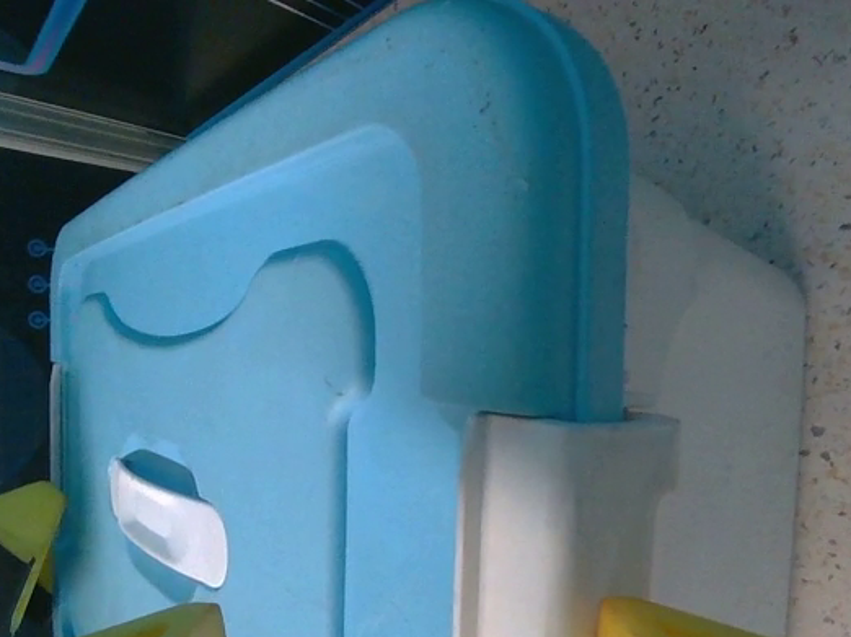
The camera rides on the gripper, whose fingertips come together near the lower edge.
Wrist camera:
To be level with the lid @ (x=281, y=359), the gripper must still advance 7.4 centimetres.
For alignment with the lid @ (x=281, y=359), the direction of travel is left.
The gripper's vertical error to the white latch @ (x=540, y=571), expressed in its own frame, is 0.8 centimetres up.
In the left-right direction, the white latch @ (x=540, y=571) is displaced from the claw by 2.0 centimetres right.
